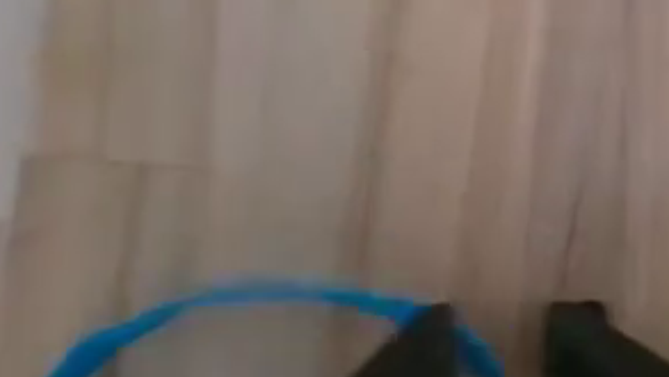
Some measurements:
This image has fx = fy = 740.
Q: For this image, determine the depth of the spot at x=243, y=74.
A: 0.109 metres
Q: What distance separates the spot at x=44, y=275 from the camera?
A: 0.118 metres
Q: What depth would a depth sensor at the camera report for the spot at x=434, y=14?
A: 0.099 metres
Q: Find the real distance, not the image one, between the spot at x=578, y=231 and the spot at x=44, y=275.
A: 0.080 metres
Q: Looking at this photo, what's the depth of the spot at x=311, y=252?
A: 0.102 metres
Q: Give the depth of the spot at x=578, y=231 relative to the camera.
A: 0.091 metres
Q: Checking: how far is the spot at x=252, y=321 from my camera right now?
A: 0.104 metres
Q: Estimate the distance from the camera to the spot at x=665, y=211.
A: 0.087 metres
